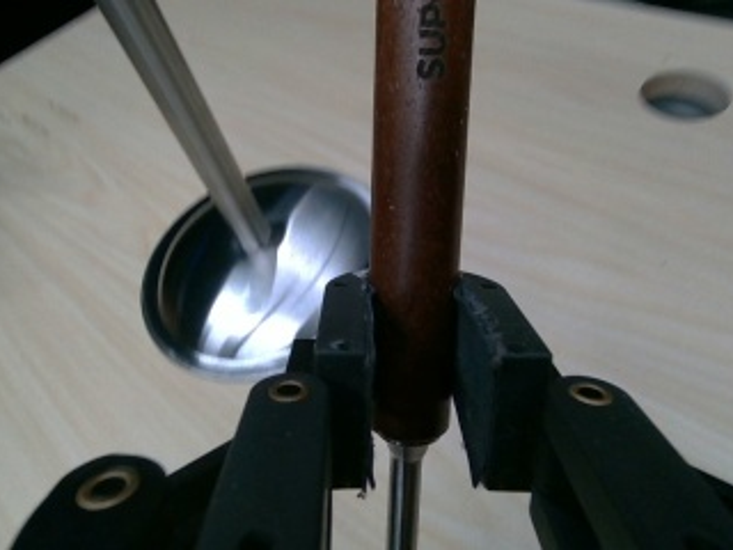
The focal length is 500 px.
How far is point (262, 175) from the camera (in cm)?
32.2
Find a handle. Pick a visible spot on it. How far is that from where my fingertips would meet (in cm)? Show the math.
Where the fingertips would meet: pixel (400, 313), depth ~ 11.2 cm
Handle: pixel (420, 216), depth ~ 8.0 cm
Ahead = object depth - fingertip depth = 8.0 - 11.2 = -3.2 cm
Right of the fingertips ~ 0.1 cm
Down from the fingertips ~ -1.8 cm
Distance = sqrt(ahead**2 + right**2 + down**2) = sqrt((-3.2)**2 + 0.1**2 + (-1.8)**2) = 3.7 cm
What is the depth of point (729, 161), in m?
0.269
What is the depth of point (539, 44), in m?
0.357
